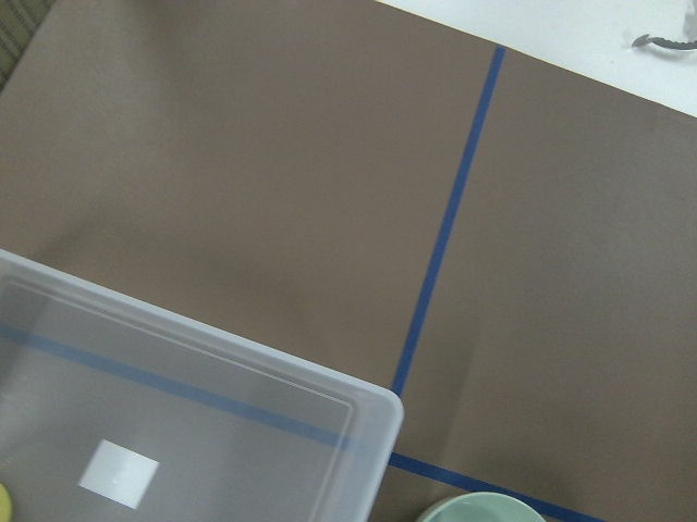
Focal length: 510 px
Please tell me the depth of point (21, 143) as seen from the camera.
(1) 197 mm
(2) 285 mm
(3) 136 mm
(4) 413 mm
4
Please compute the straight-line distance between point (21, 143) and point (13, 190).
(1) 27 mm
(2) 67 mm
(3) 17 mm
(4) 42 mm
4
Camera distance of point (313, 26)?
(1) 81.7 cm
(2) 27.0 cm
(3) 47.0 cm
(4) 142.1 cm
3
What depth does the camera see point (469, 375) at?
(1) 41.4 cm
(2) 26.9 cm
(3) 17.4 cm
1
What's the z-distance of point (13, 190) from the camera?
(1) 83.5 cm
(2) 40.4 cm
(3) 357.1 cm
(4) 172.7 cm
2
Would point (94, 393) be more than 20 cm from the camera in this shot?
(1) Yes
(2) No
1
